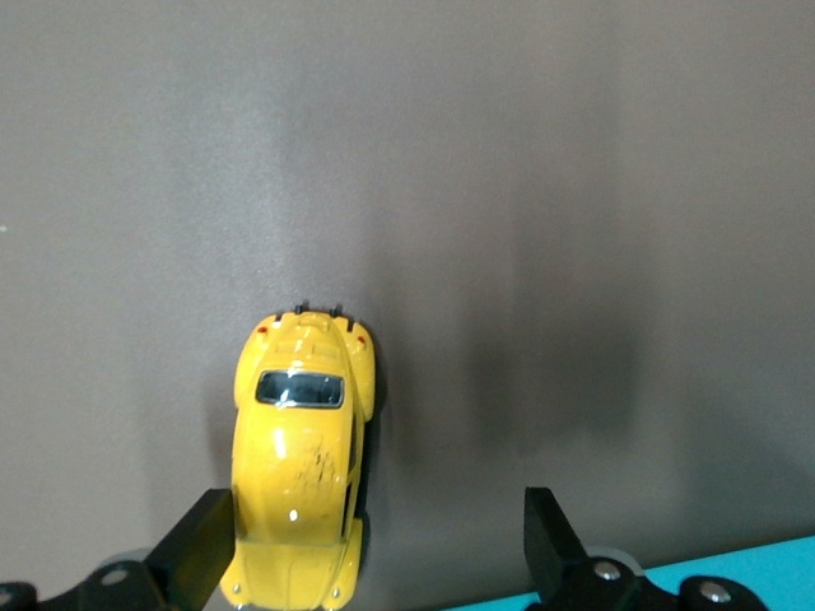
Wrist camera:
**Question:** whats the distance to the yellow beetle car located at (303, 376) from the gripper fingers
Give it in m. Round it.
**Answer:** 0.05

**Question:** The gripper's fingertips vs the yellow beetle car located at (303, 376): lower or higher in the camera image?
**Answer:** lower

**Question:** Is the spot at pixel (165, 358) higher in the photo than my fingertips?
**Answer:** yes

